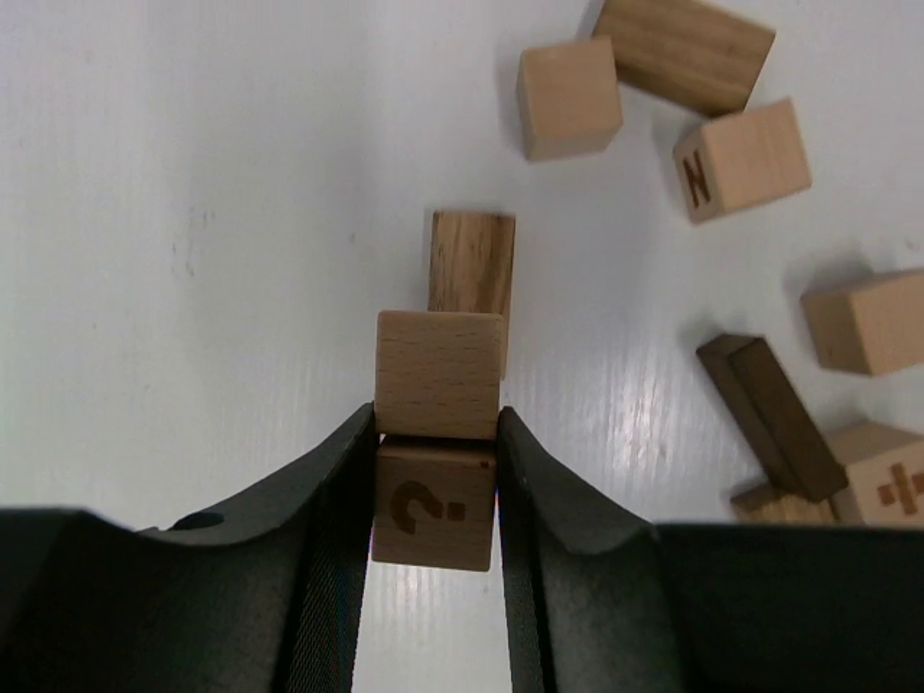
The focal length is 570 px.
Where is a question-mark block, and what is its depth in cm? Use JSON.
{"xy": [435, 484], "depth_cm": 13.3}
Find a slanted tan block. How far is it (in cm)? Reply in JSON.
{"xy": [742, 162], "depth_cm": 18.1}
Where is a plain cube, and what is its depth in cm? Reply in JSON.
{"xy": [566, 87], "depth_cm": 18.3}
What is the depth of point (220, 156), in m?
0.216
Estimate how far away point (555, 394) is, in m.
0.218
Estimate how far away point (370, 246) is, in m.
0.217
